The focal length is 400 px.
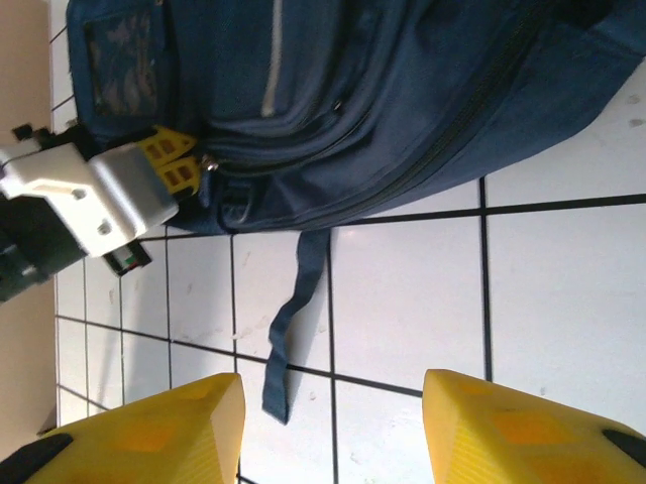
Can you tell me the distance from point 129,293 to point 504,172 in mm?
396

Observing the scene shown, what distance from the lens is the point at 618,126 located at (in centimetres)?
16.8

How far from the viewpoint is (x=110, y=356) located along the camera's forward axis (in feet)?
1.540

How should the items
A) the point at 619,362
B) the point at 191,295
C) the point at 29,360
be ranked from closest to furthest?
1. the point at 619,362
2. the point at 191,295
3. the point at 29,360

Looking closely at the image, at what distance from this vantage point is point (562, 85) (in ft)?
0.555

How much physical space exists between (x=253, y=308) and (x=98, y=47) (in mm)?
253

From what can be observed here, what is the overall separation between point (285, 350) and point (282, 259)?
0.065 m

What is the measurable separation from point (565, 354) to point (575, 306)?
0.023 metres

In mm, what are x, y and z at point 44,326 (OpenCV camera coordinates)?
(-432, 124, 614)

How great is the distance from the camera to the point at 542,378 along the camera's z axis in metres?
0.187

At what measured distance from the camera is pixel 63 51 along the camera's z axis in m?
0.551

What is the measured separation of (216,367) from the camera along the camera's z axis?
1.120 feet

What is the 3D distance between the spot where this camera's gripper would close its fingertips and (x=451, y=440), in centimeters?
3.0

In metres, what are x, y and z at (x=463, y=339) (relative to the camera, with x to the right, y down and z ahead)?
(0.074, 0.049, 0.210)

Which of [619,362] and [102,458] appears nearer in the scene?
[102,458]

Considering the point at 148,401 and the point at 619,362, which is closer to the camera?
the point at 148,401

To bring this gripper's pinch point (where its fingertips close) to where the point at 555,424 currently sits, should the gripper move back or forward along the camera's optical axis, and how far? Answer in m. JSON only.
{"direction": "back", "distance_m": 0.028}

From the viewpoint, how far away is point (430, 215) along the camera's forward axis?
22.1 centimetres

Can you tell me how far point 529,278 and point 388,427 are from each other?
0.397 feet

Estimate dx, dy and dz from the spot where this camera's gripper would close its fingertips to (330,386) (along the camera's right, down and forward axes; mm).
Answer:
(3, 59, 172)

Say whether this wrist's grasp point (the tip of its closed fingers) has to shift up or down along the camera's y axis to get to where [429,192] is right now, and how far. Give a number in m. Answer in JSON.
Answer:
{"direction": "up", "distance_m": 0.063}

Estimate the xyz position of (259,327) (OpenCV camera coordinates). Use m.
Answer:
(-0.048, 0.062, 0.306)

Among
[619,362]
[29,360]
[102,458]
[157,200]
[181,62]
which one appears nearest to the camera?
[102,458]

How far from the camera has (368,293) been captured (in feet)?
0.806

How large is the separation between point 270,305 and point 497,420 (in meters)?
0.242

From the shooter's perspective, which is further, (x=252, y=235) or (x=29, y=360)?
(x=29, y=360)

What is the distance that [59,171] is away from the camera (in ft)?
0.595
